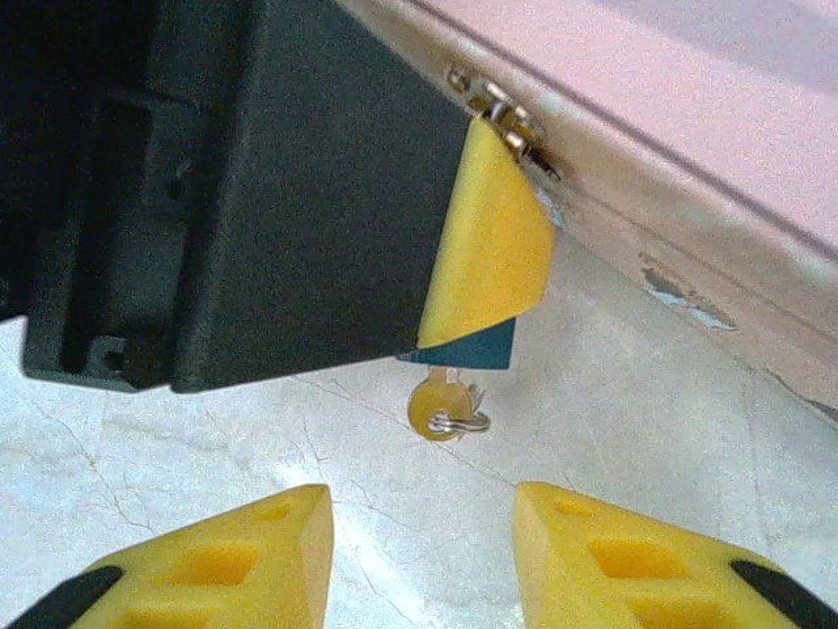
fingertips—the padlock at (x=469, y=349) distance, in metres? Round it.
About 0.03 metres

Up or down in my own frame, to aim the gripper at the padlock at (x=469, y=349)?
Up

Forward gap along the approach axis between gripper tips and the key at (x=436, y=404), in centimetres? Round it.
About 2 centimetres

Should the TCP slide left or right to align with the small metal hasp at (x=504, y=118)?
Right

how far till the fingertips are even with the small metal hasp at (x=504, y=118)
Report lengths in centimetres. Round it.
About 3 centimetres

